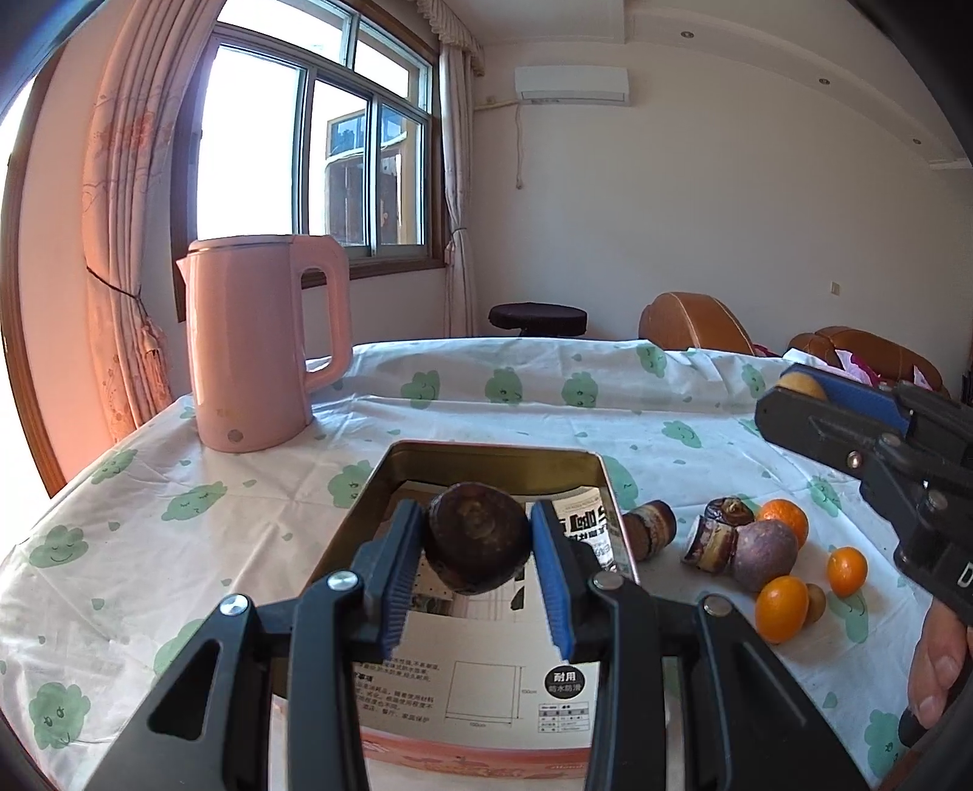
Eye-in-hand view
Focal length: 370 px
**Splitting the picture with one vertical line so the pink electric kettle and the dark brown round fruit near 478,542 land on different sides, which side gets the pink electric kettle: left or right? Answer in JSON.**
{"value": "left"}

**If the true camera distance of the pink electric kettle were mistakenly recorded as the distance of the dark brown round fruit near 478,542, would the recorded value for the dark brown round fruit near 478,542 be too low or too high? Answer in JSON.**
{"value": "too high"}

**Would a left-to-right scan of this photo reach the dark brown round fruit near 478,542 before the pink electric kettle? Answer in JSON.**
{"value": "no"}

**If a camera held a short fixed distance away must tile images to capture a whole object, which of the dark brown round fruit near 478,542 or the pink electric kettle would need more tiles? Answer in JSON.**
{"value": "the pink electric kettle"}

